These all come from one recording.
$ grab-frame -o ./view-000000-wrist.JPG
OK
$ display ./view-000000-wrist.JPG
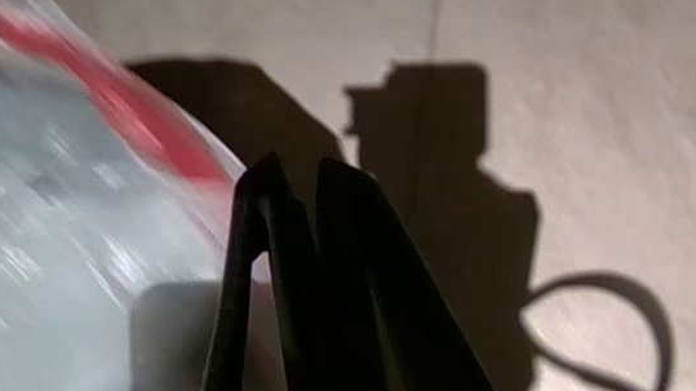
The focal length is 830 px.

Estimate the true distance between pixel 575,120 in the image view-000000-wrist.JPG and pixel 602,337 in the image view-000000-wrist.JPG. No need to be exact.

11 centimetres.

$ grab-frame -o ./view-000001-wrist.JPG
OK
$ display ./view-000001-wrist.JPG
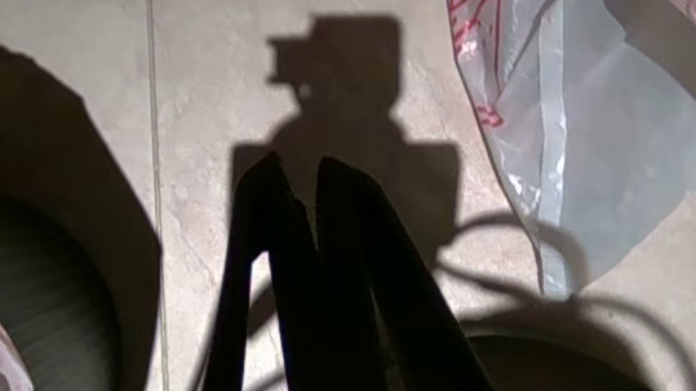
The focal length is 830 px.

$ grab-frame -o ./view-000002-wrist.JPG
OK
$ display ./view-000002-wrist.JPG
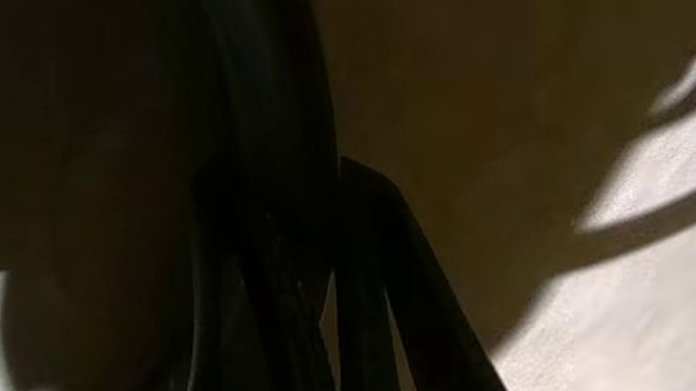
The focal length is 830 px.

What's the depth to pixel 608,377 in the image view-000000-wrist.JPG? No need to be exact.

43 centimetres.

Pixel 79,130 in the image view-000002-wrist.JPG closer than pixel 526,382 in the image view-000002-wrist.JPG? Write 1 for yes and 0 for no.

1

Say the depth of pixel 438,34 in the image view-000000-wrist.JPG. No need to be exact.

45 centimetres.

